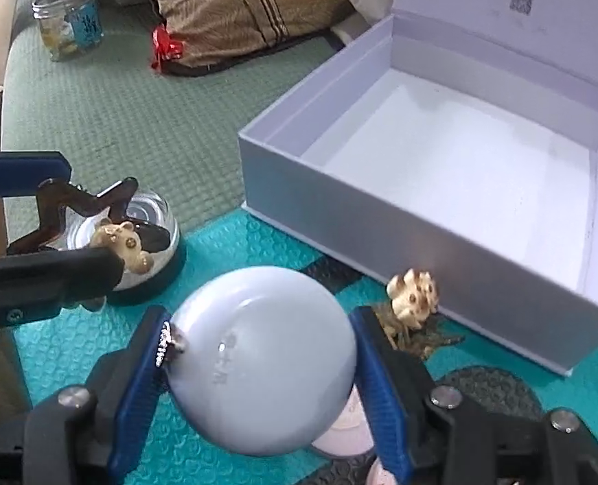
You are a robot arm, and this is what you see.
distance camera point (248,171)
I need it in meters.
About 0.233 m
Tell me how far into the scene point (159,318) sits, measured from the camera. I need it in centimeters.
About 10.9 cm
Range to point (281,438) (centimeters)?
About 9.5 cm
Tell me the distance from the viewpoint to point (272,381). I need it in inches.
About 3.8 in
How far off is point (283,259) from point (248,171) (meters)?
About 0.053 m
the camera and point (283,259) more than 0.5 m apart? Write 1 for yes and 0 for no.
0
